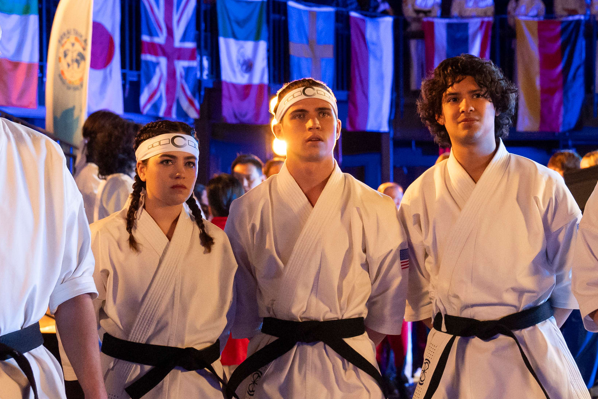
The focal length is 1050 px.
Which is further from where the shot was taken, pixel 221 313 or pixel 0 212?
pixel 221 313

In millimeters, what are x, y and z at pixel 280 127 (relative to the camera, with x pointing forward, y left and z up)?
(3243, 56, 219)

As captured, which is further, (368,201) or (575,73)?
(575,73)

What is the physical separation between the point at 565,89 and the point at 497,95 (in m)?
8.60

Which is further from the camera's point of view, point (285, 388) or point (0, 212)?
point (285, 388)

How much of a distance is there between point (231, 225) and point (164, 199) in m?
0.22

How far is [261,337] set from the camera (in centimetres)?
313

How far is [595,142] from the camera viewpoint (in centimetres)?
1256

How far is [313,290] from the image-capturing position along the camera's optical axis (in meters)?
3.03

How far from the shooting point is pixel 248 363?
10.0ft

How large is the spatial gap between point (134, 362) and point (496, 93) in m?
1.33

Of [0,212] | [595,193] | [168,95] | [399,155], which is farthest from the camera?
[399,155]

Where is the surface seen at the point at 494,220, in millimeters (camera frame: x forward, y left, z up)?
(3016, -565, -60)

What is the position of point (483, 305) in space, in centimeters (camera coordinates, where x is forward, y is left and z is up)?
(298, -53, -30)

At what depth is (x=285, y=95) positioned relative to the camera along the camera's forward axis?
126 inches

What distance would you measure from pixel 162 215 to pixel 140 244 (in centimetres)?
12

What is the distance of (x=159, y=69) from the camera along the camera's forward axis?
10.5 meters

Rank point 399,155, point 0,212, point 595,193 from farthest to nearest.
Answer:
point 399,155
point 595,193
point 0,212

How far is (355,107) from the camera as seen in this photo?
37.9 feet

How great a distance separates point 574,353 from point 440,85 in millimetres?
2615

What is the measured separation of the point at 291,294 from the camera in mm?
3037

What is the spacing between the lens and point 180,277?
3.04 m

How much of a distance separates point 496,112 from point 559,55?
8594 mm
